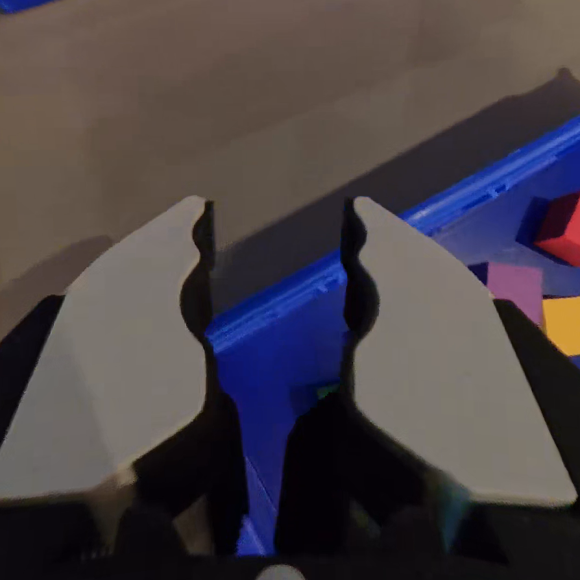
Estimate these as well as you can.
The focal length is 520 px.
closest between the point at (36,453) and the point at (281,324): The point at (36,453).
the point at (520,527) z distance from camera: 6.4 centimetres.
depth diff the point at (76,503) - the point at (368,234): -4.7 centimetres.
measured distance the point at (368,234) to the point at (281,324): 14.2 centimetres.
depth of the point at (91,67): 24.6 centimetres.
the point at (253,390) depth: 24.8 centimetres.
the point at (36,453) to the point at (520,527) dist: 6.0 centimetres.
